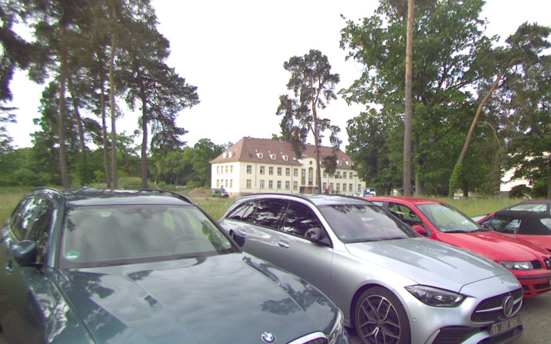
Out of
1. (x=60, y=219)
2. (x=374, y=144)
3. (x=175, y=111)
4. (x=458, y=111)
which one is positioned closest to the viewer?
(x=60, y=219)

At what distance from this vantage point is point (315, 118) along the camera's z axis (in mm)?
58960

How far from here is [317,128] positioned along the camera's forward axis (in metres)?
60.0

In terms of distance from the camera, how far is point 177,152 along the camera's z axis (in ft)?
158

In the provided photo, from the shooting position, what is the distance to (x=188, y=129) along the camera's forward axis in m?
50.6

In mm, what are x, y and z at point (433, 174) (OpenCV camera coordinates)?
(18339, 286, 45893)

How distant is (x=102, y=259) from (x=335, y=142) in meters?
56.6

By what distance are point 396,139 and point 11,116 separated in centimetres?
4315

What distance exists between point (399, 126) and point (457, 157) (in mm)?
7798

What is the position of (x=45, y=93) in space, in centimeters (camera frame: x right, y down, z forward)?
(-2487, -809, 4703)

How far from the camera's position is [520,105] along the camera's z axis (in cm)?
4106

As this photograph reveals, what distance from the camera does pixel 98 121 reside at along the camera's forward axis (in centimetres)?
5033

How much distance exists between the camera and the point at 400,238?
458 centimetres

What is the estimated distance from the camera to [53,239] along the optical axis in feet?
12.0

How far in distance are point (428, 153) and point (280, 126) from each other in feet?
68.4

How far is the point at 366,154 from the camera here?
74052 millimetres

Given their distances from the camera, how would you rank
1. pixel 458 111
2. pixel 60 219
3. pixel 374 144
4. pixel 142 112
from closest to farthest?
pixel 60 219 < pixel 142 112 < pixel 458 111 < pixel 374 144

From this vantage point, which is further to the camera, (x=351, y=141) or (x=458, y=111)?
(x=351, y=141)

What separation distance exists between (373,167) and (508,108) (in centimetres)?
3383

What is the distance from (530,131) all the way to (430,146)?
623 inches

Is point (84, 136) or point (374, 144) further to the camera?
point (374, 144)

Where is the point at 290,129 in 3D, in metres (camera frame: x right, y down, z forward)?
(2.31, -6.02, 60.29)

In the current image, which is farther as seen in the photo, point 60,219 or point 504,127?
point 504,127
